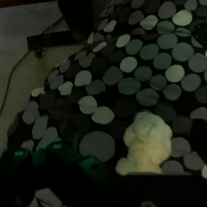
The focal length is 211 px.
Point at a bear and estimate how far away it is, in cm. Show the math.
Location: (148, 144)
Endpoints: (123, 140), (171, 152)
Apparent size = sqrt((171 - 123)^2 + (152 - 140)^2) = 49 px
Actual size ≈ 10.7 cm
Depth = focal length * actual size / apparent size = 211 * 10.7 / 49 = 46.1 cm
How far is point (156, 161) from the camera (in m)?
0.448
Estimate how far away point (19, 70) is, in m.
1.274
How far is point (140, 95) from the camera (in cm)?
50.4
